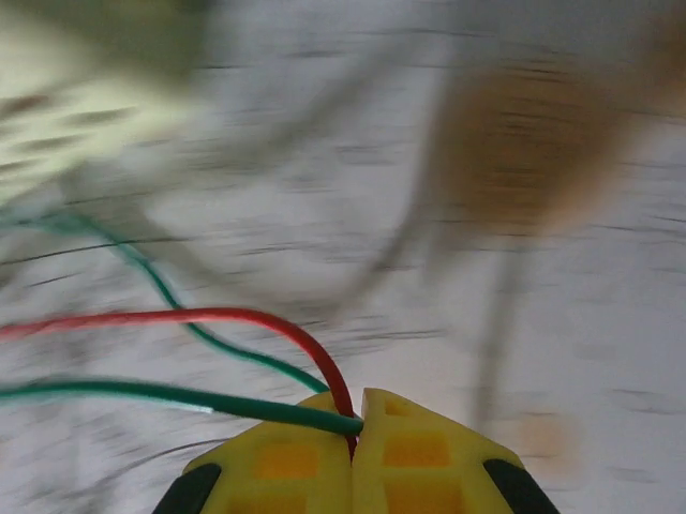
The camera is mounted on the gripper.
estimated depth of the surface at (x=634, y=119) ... 8.6 centimetres
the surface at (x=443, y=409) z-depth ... 10.3 centimetres
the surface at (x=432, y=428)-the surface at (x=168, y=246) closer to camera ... the surface at (x=432, y=428)
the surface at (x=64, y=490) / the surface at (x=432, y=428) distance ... 13.4 centimetres
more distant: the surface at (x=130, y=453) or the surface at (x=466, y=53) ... the surface at (x=130, y=453)
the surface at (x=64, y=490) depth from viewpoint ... 13.7 centimetres
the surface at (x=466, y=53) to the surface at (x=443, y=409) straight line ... 8.4 centimetres
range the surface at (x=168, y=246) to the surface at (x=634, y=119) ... 11.6 centimetres
